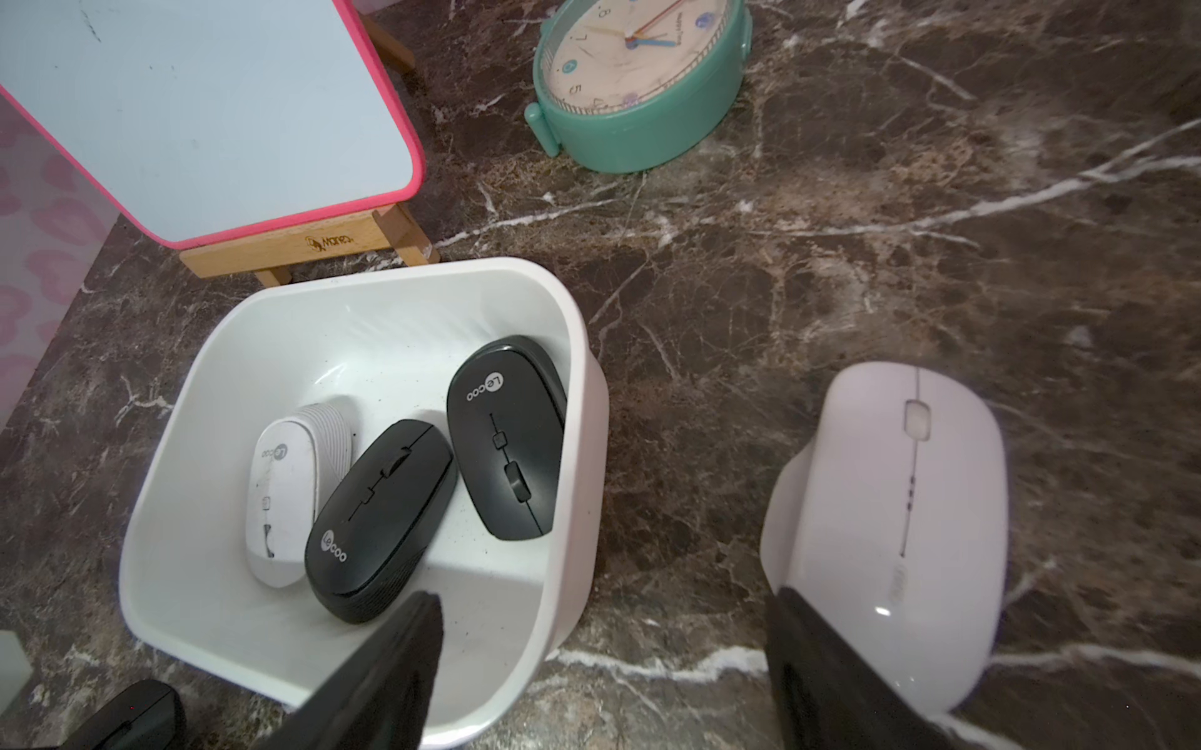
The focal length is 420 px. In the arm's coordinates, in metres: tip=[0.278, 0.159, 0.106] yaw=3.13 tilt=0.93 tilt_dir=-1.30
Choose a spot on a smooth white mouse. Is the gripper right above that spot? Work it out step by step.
Smooth white mouse: pixel (886, 524)
Where the gripper would land: (678, 596)
Offset right in the picture ≈ 0.075 m
Offset up in the picture ≈ 0.023 m
Picture right, in the arm's axes = (cos(yaw), sin(yaw)) = (cos(3.13), sin(3.13)) = (-1.000, 0.012)
Picture up, in the arm's axes = (-sin(yaw), cos(yaw)) = (-0.012, -1.000)
Move = offset right · picture right + offset up · picture up = 0.075 · (-1.000, 0.012) + 0.023 · (-0.012, -1.000) = (-0.075, -0.022) m
Target = tip + move = (0.278, 0.159) + (-0.075, -0.022) = (0.203, 0.137) m
Length of the move = √((-0.075)² + (-0.022)²) = 0.078 m
Lined up (within 0.02 m)? 0.078 ≥ 0.02, so no
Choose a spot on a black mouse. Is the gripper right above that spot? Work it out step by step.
Black mouse: pixel (381, 514)
Where the gripper would land: (678, 596)
Offset right in the picture ≈ -0.135 m
Offset up in the picture ≈ 0.032 m
Picture right, in the arm's axes = (cos(yaw), sin(yaw)) = (cos(3.13), sin(3.13)) = (-1.000, 0.012)
Picture up, in the arm's axes = (-sin(yaw), cos(yaw)) = (-0.012, -1.000)
Move = offset right · picture right + offset up · picture up = -0.135 · (-1.000, 0.012) + 0.032 · (-0.012, -1.000) = (0.135, -0.034) m
Target = tip + move = (0.278, 0.159) + (0.135, -0.034) = (0.413, 0.125) m
Length of the move = √(0.135² + (-0.034)²) = 0.139 m
Lined up (within 0.02 m)? 0.139 ≥ 0.02, so no
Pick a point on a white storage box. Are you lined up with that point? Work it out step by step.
White storage box: pixel (364, 342)
Where the gripper would land: (678, 596)
Offset right in the picture ≈ -0.185 m
Offset up in the picture ≈ 0.134 m
Picture right, in the arm's axes = (cos(yaw), sin(yaw)) = (cos(3.13), sin(3.13)) = (-1.000, 0.012)
Picture up, in the arm's axes = (-sin(yaw), cos(yaw)) = (-0.012, -1.000)
Move = offset right · picture right + offset up · picture up = -0.185 · (-1.000, 0.012) + 0.134 · (-0.012, -1.000) = (0.183, -0.136) m
Target = tip + move = (0.278, 0.159) + (0.183, -0.136) = (0.461, 0.023) m
Length of the move = √(0.183² + (-0.136)²) = 0.228 m
Lined up (within 0.02 m)? 0.228 ≥ 0.02, so no
